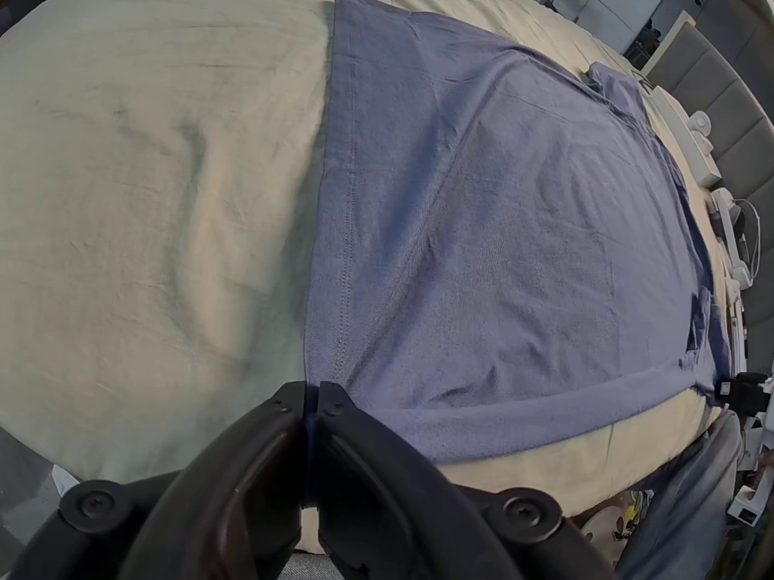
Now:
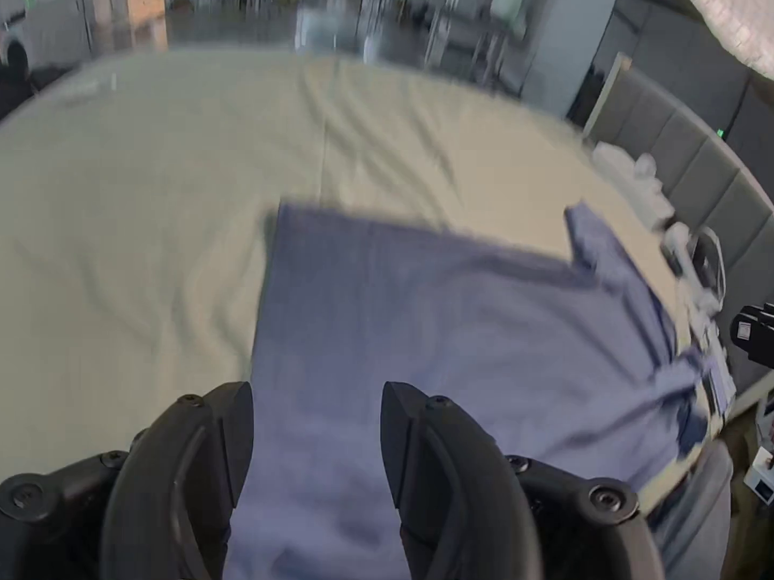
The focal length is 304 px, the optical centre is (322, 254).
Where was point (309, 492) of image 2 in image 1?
[392, 364]
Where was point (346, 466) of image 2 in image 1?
[437, 332]
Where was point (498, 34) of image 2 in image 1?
out of view
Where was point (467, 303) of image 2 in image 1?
[549, 178]
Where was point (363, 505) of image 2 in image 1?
[453, 385]
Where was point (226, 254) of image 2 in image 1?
[289, 86]
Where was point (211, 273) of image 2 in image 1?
[271, 103]
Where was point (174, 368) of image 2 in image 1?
[222, 201]
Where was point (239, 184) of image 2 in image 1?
[300, 29]
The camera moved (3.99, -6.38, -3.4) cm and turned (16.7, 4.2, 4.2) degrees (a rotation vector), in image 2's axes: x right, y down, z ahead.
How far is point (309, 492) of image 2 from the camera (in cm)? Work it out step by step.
Same point in image 1: (392, 364)
Lens distortion: too large to triangulate
Depth by eye ≈ 16.2 cm
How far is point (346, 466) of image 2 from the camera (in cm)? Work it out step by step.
Same point in image 1: (437, 332)
Lens distortion: too large to triangulate
Depth by eye ≈ 17.7 cm
